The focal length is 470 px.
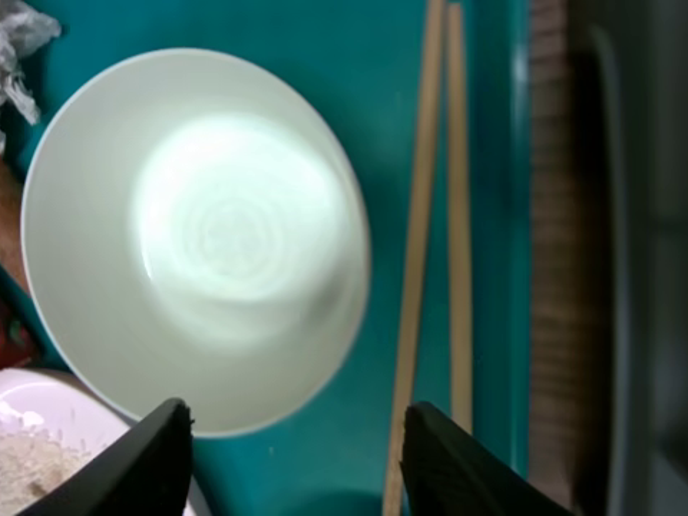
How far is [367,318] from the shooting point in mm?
180

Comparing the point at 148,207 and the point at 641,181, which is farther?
the point at 148,207

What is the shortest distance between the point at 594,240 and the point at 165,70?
14.7 cm

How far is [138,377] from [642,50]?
0.570 feet

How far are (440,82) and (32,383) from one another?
0.687 feet

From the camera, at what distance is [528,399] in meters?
0.163

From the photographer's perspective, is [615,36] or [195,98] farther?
[195,98]

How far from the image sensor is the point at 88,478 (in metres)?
0.059

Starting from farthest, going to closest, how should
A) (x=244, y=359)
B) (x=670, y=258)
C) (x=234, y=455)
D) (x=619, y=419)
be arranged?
1. (x=234, y=455)
2. (x=244, y=359)
3. (x=619, y=419)
4. (x=670, y=258)

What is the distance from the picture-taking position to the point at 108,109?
0.141m

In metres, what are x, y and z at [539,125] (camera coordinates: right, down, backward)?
(0.064, -0.044, -0.160)

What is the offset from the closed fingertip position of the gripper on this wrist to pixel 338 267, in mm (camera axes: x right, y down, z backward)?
(8, -31, -77)

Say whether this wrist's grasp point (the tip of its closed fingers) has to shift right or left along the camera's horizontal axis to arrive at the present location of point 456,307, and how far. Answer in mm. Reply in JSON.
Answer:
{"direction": "right", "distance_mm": 50}

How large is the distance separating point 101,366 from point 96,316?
0.018 metres

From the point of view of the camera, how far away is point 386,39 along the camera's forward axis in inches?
6.44

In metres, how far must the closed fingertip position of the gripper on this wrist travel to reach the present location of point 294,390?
0.051

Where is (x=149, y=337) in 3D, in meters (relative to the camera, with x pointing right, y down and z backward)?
(-0.073, 0.030, -0.167)

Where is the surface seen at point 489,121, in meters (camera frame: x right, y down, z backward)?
(0.047, -0.044, -0.156)

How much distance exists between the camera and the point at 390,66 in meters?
0.165

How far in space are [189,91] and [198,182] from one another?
0.041 metres

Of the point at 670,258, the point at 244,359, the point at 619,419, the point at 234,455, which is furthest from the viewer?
the point at 234,455

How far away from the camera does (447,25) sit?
156 millimetres

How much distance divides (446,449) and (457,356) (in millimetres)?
103

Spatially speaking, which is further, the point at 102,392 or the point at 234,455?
the point at 234,455

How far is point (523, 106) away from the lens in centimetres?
14.7

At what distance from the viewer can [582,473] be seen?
0.175 m

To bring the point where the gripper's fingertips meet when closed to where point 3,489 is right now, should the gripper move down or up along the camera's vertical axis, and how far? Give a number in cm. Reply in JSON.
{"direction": "down", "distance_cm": 8.6}
